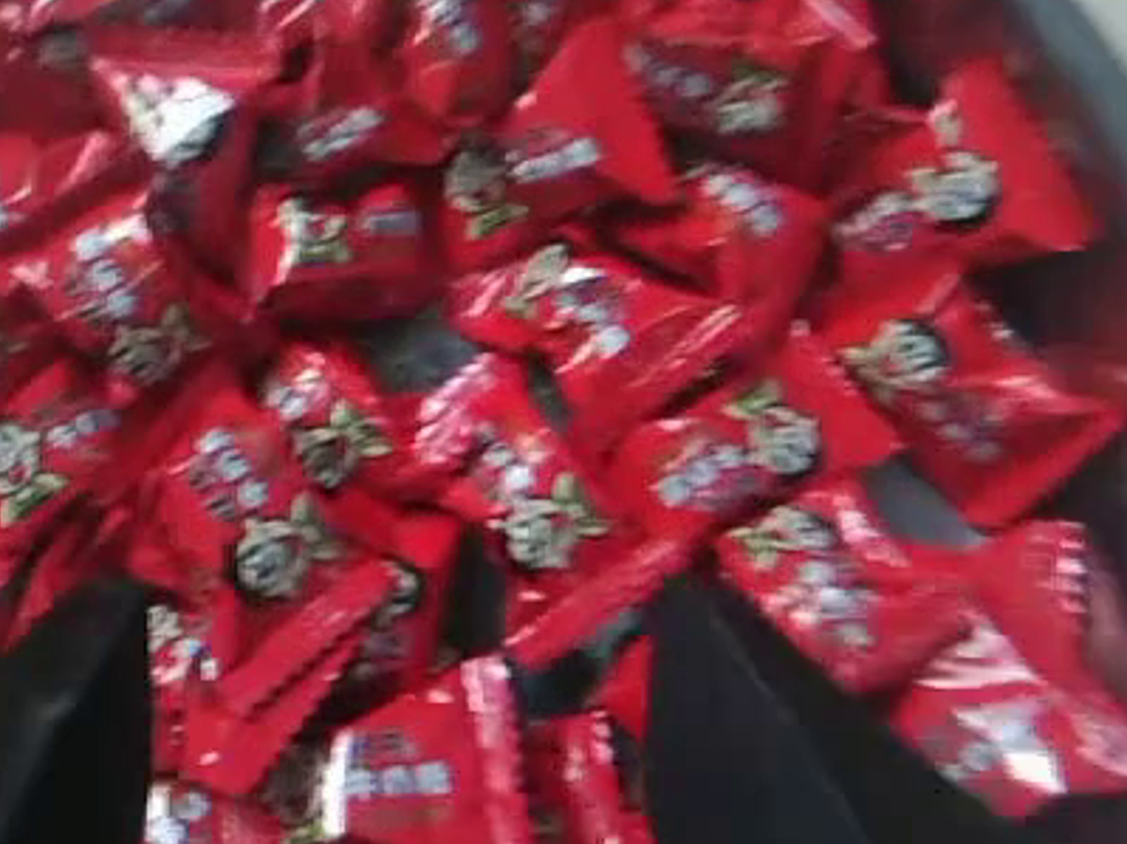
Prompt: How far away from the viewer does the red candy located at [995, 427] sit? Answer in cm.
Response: 20 centimeters.

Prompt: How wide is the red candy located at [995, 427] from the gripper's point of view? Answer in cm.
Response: 2 centimeters.

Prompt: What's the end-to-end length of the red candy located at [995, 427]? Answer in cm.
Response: 4 centimeters.

